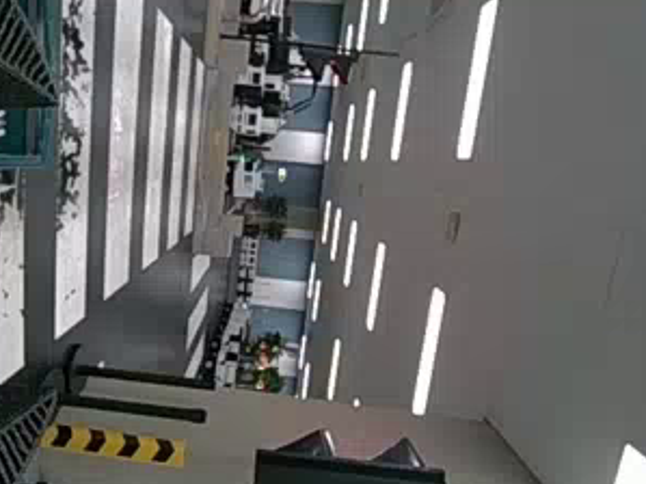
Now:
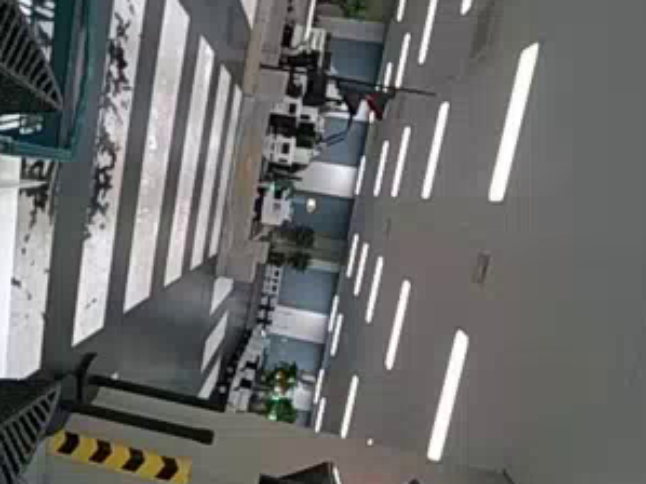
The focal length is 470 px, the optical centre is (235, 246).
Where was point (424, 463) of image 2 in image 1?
[409, 419]
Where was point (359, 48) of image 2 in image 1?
[319, 11]
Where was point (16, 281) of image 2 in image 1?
out of view
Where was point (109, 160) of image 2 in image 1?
[74, 147]
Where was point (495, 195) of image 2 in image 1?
[463, 153]
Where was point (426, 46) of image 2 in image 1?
[386, 5]
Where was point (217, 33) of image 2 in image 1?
[173, 4]
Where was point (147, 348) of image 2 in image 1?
[131, 333]
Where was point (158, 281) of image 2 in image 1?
[136, 265]
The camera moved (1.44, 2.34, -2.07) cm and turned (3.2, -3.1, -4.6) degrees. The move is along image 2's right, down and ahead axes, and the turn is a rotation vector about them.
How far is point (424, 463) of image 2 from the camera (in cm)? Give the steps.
In image 1: (409, 419)
Lens distortion: small
Without the rotation = (409, 419) rotated by (-3.2, 3.1, 4.6) degrees = (427, 469)
Shift in y = 469 − 463 = 6 px, too small to triangulate
Depth ≈ 289.4 cm
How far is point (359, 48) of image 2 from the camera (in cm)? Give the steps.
In image 1: (319, 11)
Lens distortion: small
Without the rotation = (319, 11) rotated by (-3.2, 3.1, 4.6) degrees = (360, 49)
Shift in x = 360 − 359 = 1 px, too small to triangulate
Depth ≈ 1320.7 cm
